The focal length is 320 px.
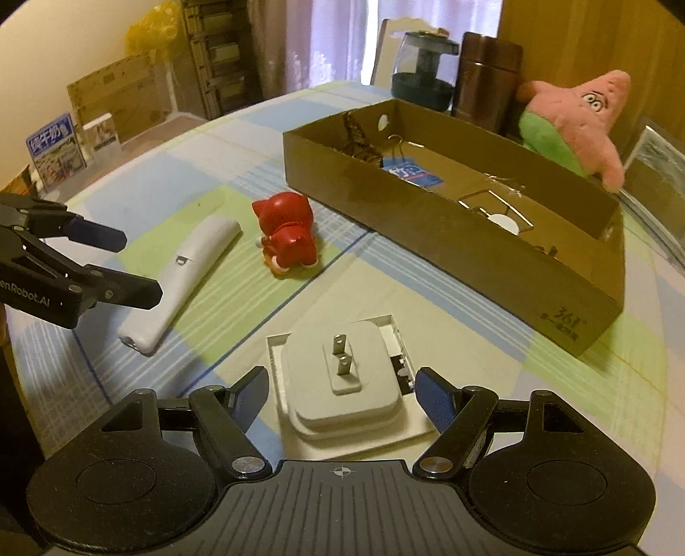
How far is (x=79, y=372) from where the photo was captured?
0.591ft

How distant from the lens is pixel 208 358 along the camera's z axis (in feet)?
0.66

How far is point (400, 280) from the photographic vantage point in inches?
9.93

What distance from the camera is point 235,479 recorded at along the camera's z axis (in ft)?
0.17

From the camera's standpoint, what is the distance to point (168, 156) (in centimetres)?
38.5

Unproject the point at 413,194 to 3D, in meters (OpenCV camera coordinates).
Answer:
(0.054, -0.076, 0.231)

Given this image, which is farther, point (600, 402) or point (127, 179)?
point (127, 179)

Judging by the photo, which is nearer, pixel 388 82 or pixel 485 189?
pixel 485 189

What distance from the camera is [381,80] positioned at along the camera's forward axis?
3.921ft

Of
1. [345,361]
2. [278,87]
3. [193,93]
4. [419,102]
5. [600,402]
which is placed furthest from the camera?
[278,87]

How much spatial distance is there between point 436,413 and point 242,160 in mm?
379

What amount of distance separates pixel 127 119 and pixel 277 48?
3.557 feet

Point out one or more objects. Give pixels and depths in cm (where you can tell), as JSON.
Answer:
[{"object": "toy", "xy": [289, 237], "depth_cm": 23.8}, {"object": "remote", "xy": [186, 278], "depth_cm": 23.0}, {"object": "box", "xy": [449, 231], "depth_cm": 23.0}, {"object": "white plug adapter", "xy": [342, 376], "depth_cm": 16.1}, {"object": "blue tag", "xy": [411, 173]}]

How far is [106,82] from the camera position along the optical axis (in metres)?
0.86

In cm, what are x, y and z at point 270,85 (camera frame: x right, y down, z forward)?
(-49.0, -143.6, 181.9)

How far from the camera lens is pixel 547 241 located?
29.8cm

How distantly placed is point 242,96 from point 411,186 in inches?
91.37

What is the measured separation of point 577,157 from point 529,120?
0.10 meters
